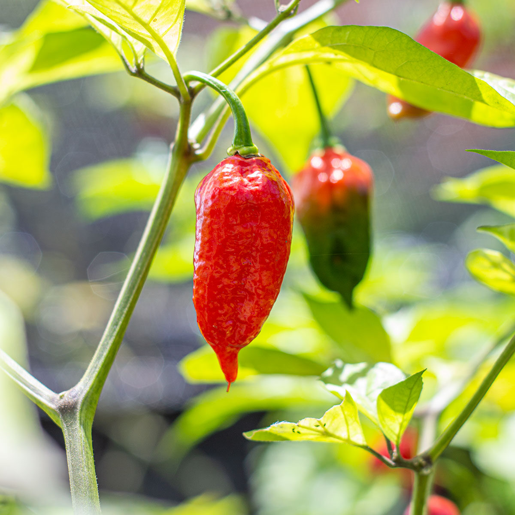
From the viewpoint of this photo, the ripe red pepper at (238, 252) is 209mm away.
Of the spot at pixel (210, 287) and the spot at pixel (494, 119), the one in front from the camera's view is the spot at pixel (210, 287).
The thick green stem at (139, 269) appears at a camera distance of 228mm.
Between the pointed green leaf at (318, 428) and the spot at pixel (76, 51), the object deeper in the scene is the spot at pixel (76, 51).
The spot at pixel (327, 238) appears at a camera distance of 299mm.
The vector from the ripe red pepper at (238, 252) to the thick green stem at (139, 269) has a length of 33mm.
